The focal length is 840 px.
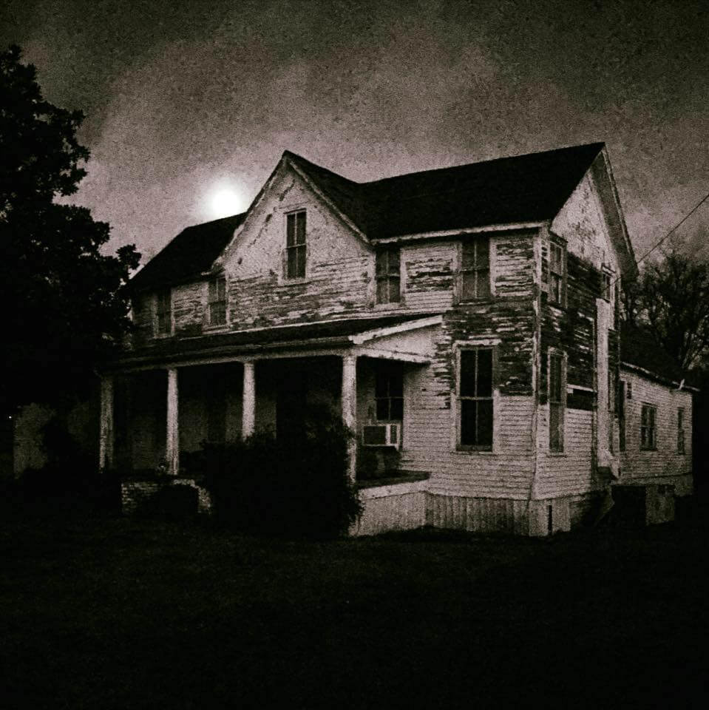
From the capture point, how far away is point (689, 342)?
165 ft

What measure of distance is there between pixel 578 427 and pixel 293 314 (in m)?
6.99

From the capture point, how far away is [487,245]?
56.3 ft

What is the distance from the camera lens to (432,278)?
17.7 m

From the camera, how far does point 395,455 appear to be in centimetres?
1747

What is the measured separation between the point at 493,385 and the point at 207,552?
22.5 ft

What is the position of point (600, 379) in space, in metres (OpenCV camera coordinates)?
(5.80, 0.57, 19.78)

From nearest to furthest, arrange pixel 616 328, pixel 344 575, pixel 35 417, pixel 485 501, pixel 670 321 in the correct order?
pixel 344 575 < pixel 485 501 < pixel 616 328 < pixel 35 417 < pixel 670 321

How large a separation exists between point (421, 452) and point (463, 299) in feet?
10.8

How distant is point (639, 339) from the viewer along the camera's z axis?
29969 mm

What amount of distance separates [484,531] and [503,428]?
6.76 feet

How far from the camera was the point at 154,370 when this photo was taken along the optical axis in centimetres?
2138

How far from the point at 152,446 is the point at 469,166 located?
1144 cm

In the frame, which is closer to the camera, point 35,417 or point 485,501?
point 485,501

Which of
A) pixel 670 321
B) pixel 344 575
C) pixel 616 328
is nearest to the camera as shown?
pixel 344 575

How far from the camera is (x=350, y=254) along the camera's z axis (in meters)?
18.8

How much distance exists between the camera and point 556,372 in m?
17.9

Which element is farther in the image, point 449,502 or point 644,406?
point 644,406

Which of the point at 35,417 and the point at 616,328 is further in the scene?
the point at 35,417

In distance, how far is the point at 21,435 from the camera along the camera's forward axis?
26.3 meters

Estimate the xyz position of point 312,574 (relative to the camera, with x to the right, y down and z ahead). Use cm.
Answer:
(-56, 291, 1114)

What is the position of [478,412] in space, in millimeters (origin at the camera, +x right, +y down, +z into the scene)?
(2511, 1158, 16969)

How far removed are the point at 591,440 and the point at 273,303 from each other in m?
8.13
